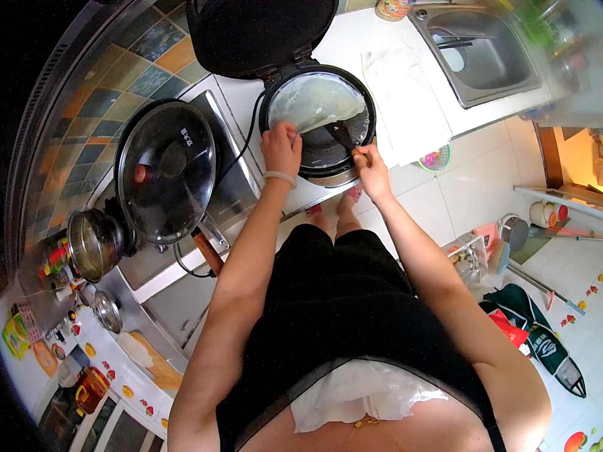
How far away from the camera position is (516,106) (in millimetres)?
453

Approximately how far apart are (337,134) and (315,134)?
54mm

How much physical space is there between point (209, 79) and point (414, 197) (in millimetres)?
1334

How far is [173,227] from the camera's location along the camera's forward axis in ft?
1.696

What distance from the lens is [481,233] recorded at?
1.241m

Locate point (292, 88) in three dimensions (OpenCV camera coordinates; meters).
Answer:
(-0.031, -0.338, 0.501)

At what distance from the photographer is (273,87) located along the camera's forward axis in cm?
49.0

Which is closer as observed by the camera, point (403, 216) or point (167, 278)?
point (403, 216)

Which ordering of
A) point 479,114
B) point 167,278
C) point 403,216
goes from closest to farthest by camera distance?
point 403,216 < point 479,114 < point 167,278

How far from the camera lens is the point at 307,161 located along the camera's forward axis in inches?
21.99

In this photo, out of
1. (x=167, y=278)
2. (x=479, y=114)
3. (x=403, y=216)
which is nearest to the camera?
(x=403, y=216)

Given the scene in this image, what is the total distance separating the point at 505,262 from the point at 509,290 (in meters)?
0.247

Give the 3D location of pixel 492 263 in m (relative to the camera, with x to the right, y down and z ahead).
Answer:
(1.257, 0.250, 1.141)

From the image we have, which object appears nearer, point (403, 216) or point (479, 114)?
point (403, 216)

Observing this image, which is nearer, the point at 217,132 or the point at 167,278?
the point at 217,132

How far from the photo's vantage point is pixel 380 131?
54.6 cm

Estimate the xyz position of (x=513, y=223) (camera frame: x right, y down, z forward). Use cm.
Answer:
(150.0, -2.9, 113.7)

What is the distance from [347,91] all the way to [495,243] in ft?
4.958

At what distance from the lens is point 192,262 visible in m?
0.668

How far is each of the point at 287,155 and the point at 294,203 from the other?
20.0 centimetres

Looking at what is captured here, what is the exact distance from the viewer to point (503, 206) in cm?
117.2

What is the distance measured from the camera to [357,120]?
0.520m

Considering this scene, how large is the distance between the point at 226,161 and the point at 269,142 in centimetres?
19.5
